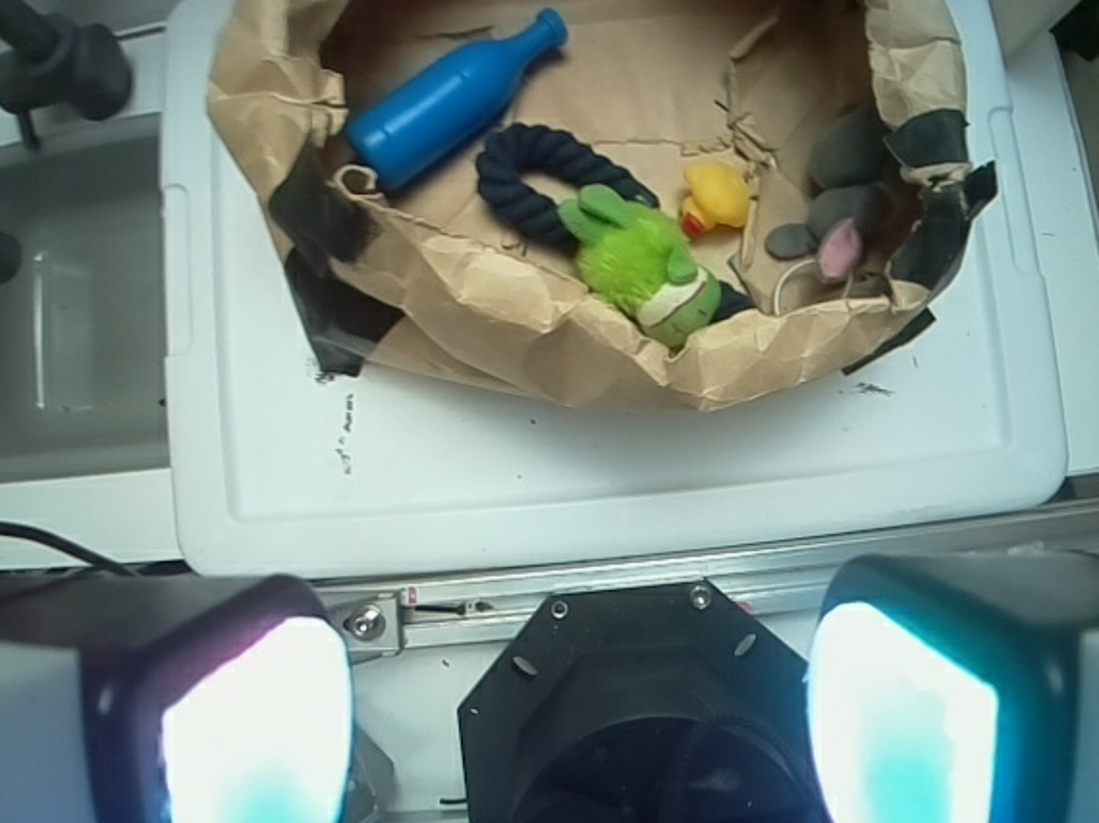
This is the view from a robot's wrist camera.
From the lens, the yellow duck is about 279 mm away.
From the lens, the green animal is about 253 mm away.
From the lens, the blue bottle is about 282 mm away.
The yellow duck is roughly 28 mm across.
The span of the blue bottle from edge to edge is 36 mm.
